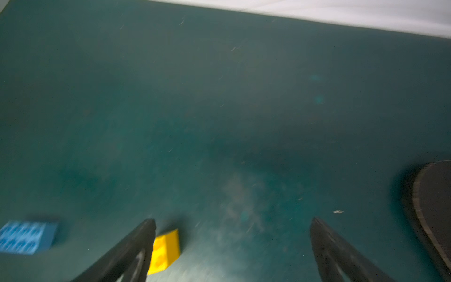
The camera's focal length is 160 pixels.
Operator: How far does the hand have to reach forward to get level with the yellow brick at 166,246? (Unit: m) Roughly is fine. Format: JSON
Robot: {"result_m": 0.06}
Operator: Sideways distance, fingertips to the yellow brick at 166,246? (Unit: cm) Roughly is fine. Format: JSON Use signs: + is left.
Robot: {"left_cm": 8}
